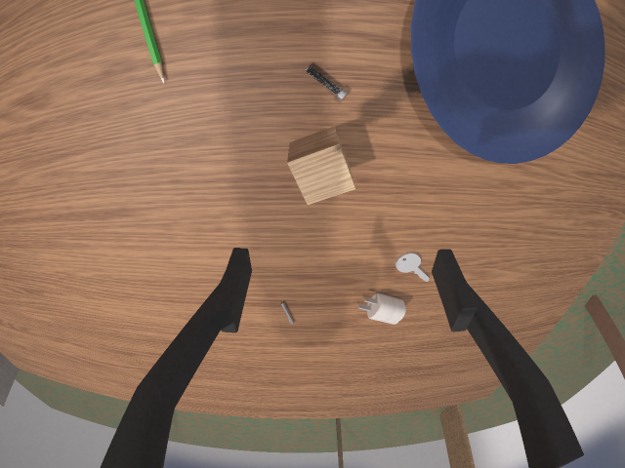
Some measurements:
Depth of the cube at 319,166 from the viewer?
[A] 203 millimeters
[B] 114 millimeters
A
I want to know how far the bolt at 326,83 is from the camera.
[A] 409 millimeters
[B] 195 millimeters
B
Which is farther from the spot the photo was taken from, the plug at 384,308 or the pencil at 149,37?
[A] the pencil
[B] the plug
B
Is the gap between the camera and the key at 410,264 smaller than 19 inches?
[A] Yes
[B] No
A
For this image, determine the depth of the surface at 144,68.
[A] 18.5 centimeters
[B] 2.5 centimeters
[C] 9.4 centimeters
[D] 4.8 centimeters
A
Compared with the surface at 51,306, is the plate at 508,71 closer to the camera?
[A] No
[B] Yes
B
